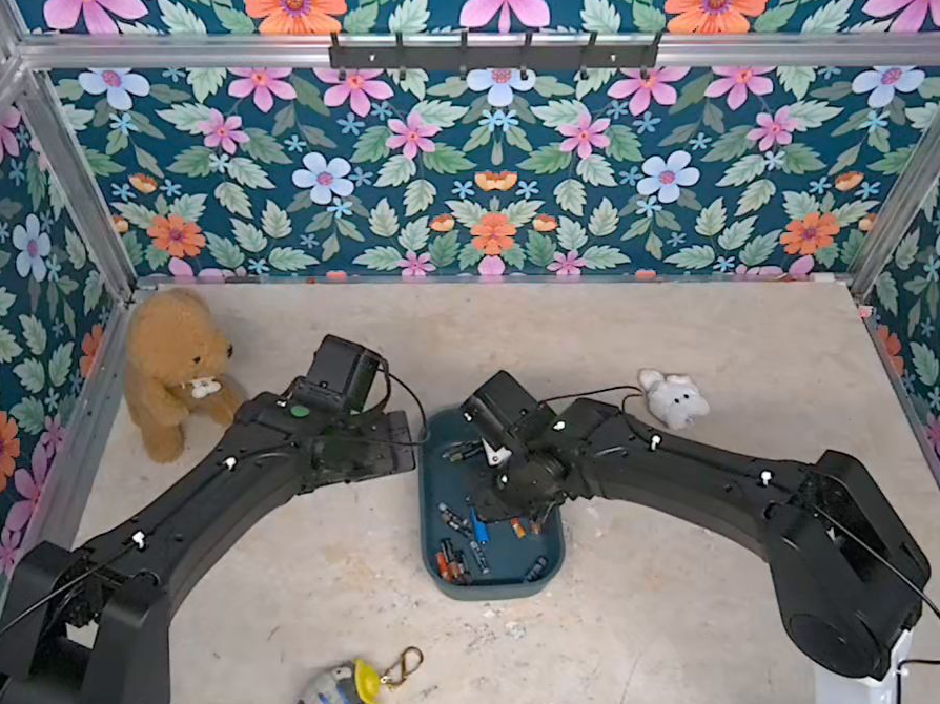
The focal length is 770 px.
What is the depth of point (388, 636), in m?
0.881
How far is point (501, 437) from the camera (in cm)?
74.7
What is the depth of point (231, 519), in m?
0.664
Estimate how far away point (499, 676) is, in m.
0.852
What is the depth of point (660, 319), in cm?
119.4
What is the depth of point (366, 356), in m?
0.722
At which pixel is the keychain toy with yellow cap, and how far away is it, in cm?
(339, 702), 79.1 cm
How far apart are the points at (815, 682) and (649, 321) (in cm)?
67.4
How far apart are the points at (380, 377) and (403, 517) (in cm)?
28.7
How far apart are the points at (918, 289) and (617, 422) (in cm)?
72.6
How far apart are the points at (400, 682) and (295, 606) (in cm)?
15.5
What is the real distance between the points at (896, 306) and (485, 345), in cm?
63.9
